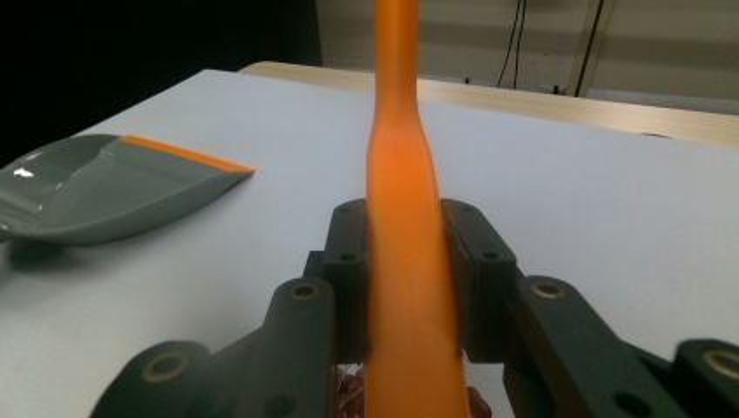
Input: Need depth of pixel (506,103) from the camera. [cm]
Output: Somewhere near 41.3 centimetres.
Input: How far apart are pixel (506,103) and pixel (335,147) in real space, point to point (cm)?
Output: I'd say 20.4 centimetres.
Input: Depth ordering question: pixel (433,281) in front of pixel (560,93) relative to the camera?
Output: Yes
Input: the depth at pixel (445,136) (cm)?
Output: Roughly 33.4 centimetres from the viewpoint.
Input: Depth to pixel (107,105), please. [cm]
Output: It's 75.6 centimetres away.
